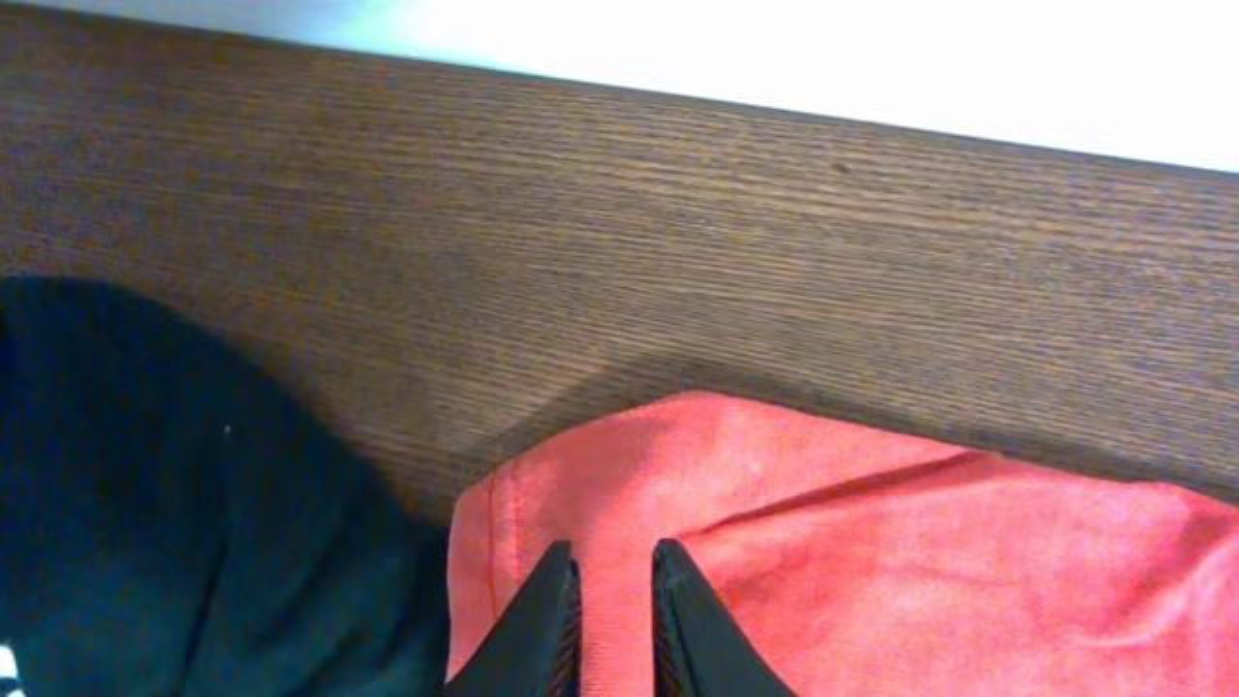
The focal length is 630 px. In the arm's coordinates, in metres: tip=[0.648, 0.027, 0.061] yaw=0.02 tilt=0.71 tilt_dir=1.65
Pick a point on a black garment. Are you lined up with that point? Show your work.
Black garment: at (221, 570)
Going straight down, the gripper lands at: (624, 553)
Offset right in the image ≈ -0.083 m
Offset up in the image ≈ -0.004 m
Image right, in the arm's axes = (cos(yaw), sin(yaw)) = (cos(0.02), sin(0.02)) = (1.000, 0.020)
Image up, in the arm's axes = (-sin(yaw), cos(yaw)) = (-0.020, 1.000)
Move = offset right · image right + offset up · image up = -0.083 · (1.000, 0.020) + (-0.004) · (-0.020, 1.000) = (-0.083, -0.006) m
Target = tip + move = (0.648, 0.027) + (-0.083, -0.006) = (0.565, 0.021) m
Distance to move = √((-0.083)² + (-0.006)²) = 0.083 m
Lined up (within 0.02 m)? 0.083 ≥ 0.02, so no
